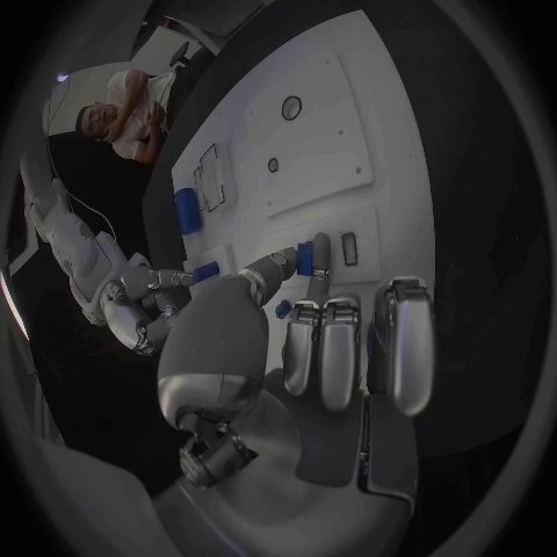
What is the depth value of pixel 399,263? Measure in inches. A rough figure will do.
4 in

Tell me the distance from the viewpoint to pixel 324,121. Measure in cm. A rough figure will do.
11 cm

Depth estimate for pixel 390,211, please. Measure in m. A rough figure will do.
0.11 m

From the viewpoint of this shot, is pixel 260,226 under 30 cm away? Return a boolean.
True

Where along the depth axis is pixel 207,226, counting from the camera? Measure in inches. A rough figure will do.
9 in

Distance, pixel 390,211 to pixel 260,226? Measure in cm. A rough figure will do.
13 cm

